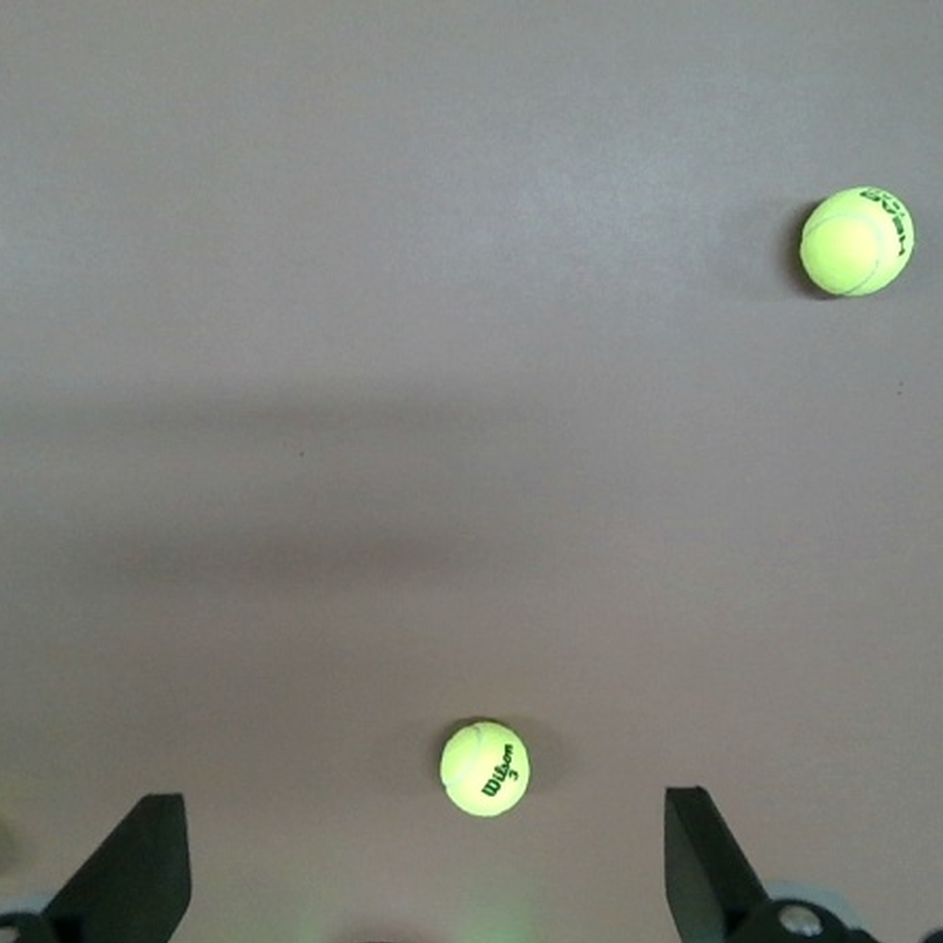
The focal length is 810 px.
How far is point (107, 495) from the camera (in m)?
0.604
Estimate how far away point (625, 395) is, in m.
0.581
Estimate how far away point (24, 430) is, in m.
0.592
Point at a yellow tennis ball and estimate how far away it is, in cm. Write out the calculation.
Location: (860, 231)
Edge pixels: (857, 187), (857, 294)
Size in pixels = 294 − 187 = 107 px
True size ≈ 6.5 cm
Depth = focal length × true size / size in pixels = 810 × 6.5 / 107 = 49.2 cm
